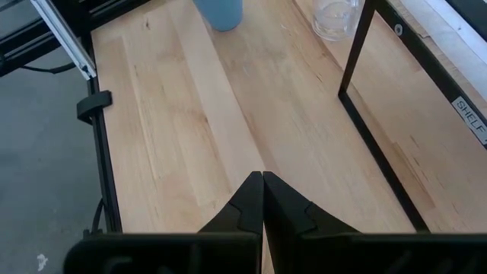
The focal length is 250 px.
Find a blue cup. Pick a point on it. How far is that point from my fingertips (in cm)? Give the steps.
Where the fingertips would meet: pixel (265, 180), depth ≈ 10.9 cm
Blue cup: pixel (221, 11), depth ≈ 33.1 cm
Ahead = object depth − fingertip depth = 33.1 − 10.9 = 22.2 cm
Right of the fingertips ≈ -3.9 cm
Down from the fingertips ≈ -19.0 cm
Distance = √(ahead² + right² + down²) = √(22.2² + (-3.9)² + (-19.0)²) = 29.5 cm
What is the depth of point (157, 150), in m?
0.329
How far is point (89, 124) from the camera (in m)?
0.388
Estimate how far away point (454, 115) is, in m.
0.262
